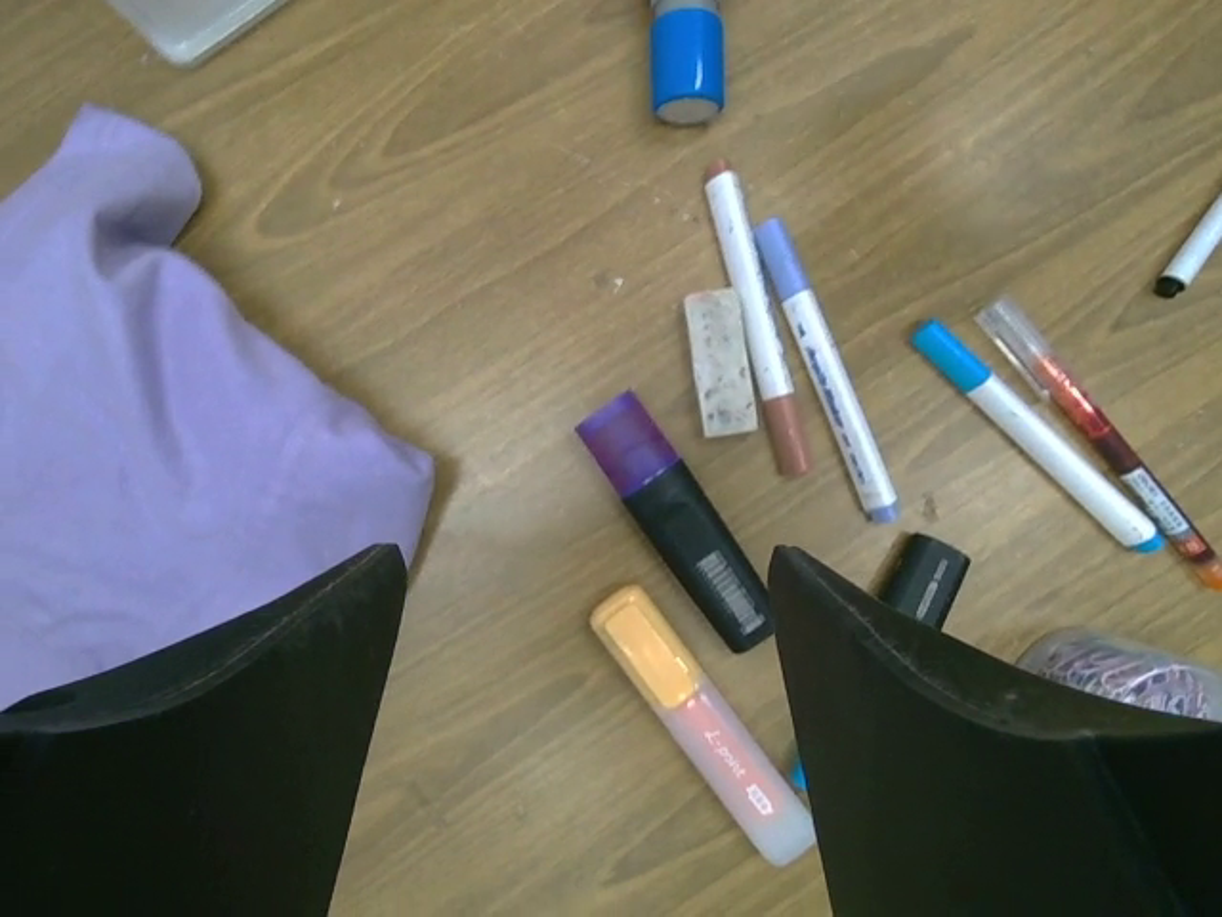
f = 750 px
For the purple-capped black highlighter located at column 642, row 467, is its width over 0.05 meters?
=> no
Okay, and how long is the purple-capped black highlighter located at column 642, row 467? Answer in a sentence.
=> The longest side of the purple-capped black highlighter located at column 642, row 467 is approximately 0.104 meters.
Range to the purple-capped black highlighter located at column 642, row 467? Answer in a sentence.
=> The range from the camera to the purple-capped black highlighter located at column 642, row 467 is 0.273 meters.
